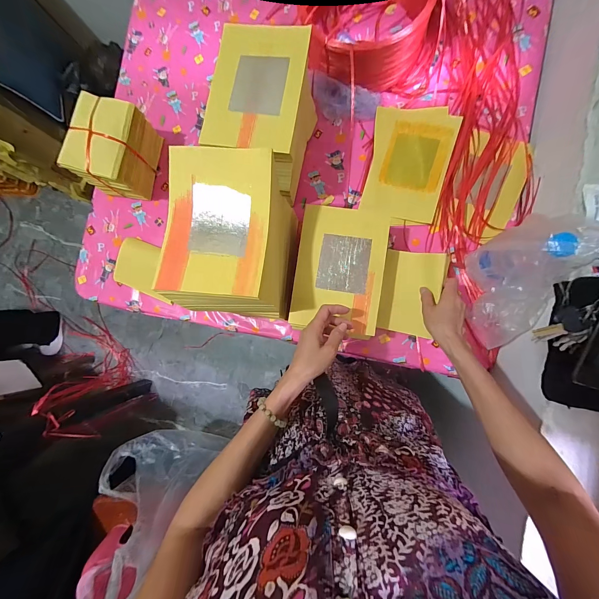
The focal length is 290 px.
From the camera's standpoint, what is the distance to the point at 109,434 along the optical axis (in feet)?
4.406

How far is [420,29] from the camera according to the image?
1.839ft

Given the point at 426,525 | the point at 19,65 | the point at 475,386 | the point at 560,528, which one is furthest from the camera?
the point at 19,65

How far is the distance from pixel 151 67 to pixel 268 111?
1.569 ft

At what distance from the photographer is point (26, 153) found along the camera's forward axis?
1149 mm

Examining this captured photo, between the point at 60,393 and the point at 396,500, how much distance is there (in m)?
1.291

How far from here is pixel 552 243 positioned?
1.240ft

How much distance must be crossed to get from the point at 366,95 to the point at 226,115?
32.3 cm

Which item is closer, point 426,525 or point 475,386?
point 426,525

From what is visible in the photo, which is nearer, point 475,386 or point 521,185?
point 475,386

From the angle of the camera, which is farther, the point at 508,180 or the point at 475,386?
the point at 508,180

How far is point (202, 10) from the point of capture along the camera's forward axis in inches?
27.98

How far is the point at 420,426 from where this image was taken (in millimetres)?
439

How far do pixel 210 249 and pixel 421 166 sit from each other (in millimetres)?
490

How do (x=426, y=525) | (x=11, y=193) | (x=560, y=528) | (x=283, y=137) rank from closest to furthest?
(x=426, y=525)
(x=560, y=528)
(x=283, y=137)
(x=11, y=193)

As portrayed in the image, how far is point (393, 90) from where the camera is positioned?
645mm

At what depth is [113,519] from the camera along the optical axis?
1002 millimetres

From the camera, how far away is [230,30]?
502 mm

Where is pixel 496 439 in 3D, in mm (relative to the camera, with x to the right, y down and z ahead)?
(260, 185, 377)

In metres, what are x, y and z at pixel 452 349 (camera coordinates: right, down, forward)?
(0.238, 0.078, 0.444)

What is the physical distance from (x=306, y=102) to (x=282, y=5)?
0.927 ft

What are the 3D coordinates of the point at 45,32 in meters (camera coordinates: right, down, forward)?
(-0.897, -0.944, 1.010)

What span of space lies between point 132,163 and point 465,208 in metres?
0.713
